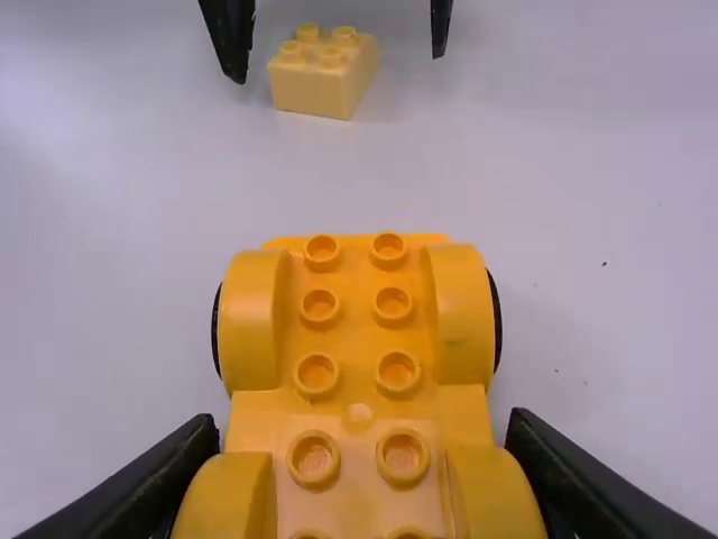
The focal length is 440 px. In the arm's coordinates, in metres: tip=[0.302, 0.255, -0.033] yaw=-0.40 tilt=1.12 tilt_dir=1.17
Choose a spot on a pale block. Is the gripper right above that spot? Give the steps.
Pale block: at (313, 84)
Spot straight below the gripper: (363, 436)
Offset right in the picture ≈ -0.018 m
Offset up in the picture ≈ 0.133 m
Picture right, in the arm's axes = (cos(yaw), sin(yaw)) = (cos(-0.40), sin(-0.40)) = (0.921, -0.389)
Picture up, in the arm's axes = (-sin(yaw), cos(yaw)) = (0.389, 0.921)
Move = offset right * picture right + offset up * picture up = -0.018 * (0.921, -0.389) + 0.133 * (0.389, 0.921) = (0.035, 0.129) m
New position = tip + move = (0.302, 0.255) + (0.035, 0.129) = (0.337, 0.384) m
Length of the move = sqrt(0.035^2 + 0.129^2) = 0.134 m
Lined up (within 0.02 m)? 0.134 >= 0.02, so no
